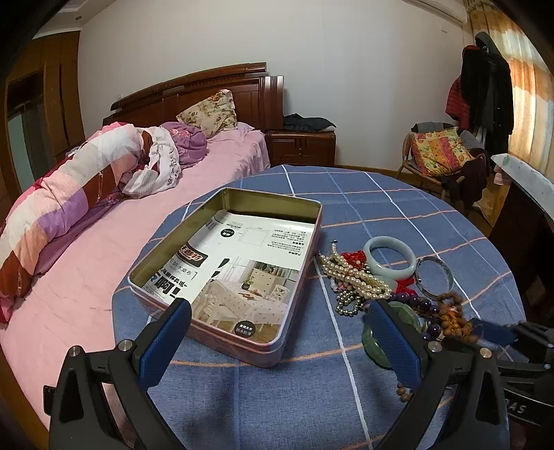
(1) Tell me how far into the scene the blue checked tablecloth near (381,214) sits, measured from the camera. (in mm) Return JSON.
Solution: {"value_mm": 324}
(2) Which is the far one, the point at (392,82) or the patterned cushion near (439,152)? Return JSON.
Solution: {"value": "point at (392,82)"}
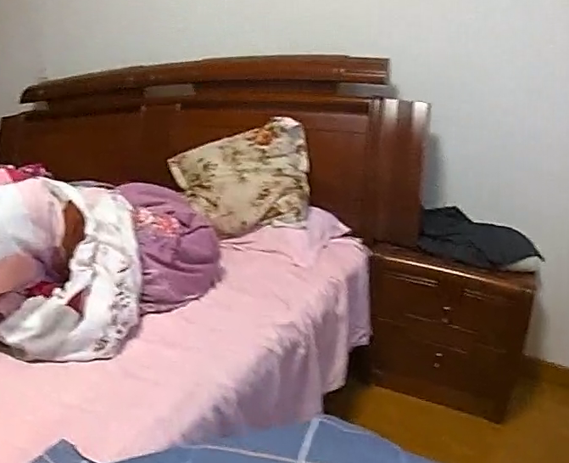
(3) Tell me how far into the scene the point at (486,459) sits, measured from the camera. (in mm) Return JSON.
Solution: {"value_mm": 1346}
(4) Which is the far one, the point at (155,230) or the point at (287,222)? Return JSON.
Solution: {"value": "point at (287,222)"}
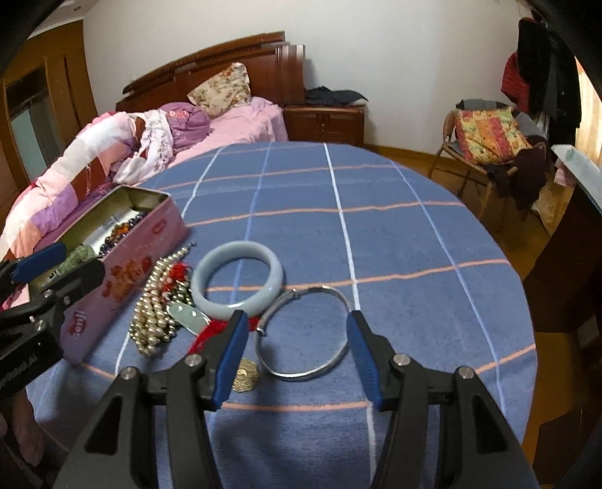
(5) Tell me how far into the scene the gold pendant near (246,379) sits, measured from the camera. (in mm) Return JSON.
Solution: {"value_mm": 127}
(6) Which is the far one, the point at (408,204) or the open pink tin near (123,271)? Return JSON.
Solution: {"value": "point at (408,204)"}
